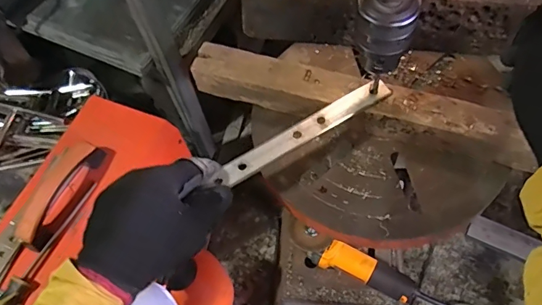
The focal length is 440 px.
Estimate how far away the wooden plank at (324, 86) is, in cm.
50.4
